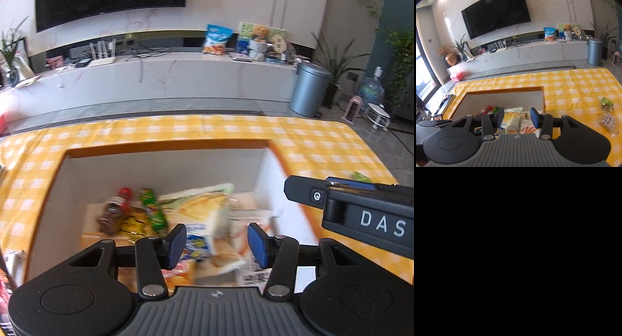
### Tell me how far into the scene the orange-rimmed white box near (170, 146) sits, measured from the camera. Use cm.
27.8 cm

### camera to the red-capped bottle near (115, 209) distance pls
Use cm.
25.3 cm

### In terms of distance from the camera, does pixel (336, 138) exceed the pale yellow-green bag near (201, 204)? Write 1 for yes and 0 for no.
1

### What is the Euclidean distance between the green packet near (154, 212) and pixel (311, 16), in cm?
195.0 cm

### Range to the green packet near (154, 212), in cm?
26.7 cm

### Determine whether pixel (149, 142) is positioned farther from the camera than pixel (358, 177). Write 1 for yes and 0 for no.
0

